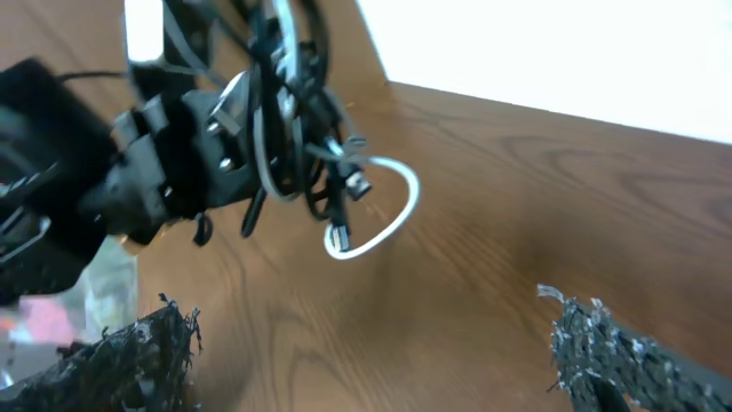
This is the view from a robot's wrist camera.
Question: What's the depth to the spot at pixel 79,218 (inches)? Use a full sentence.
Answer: Along the camera's viewing axis, the spot at pixel 79,218 is 9.6 in out.

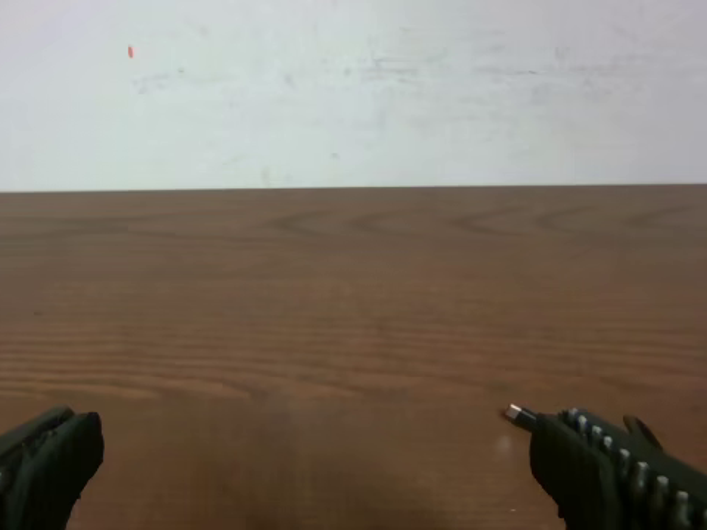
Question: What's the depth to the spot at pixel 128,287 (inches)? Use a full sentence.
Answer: Along the camera's viewing axis, the spot at pixel 128,287 is 16.4 in out.

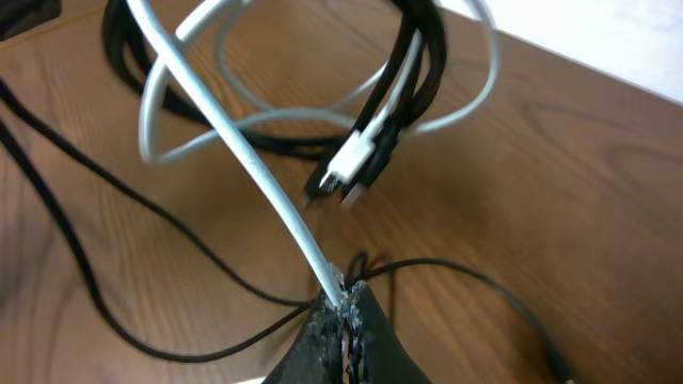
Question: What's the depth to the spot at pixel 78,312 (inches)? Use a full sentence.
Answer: Along the camera's viewing axis, the spot at pixel 78,312 is 11.6 in out.

